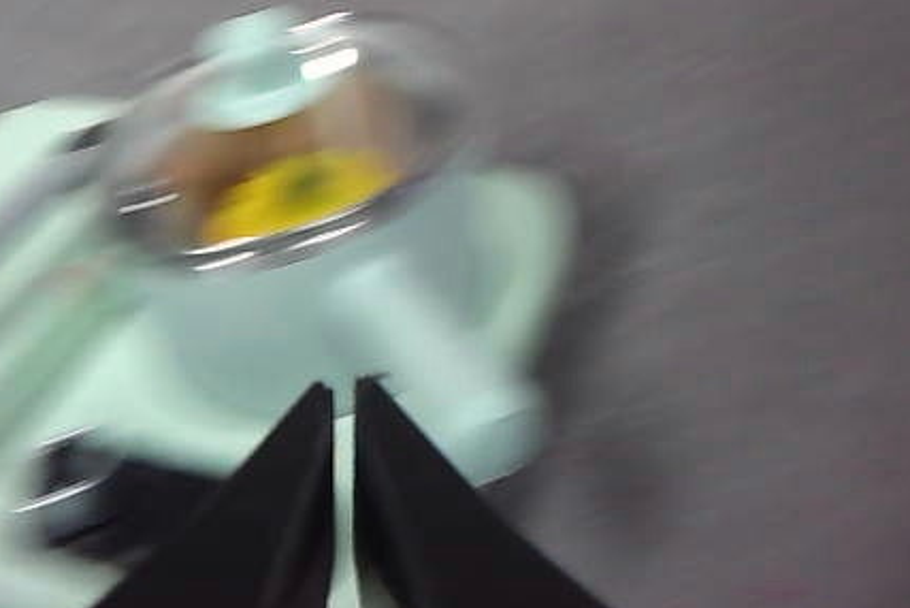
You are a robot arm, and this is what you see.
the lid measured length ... 147 millimeters.
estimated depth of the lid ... 370 millimeters.
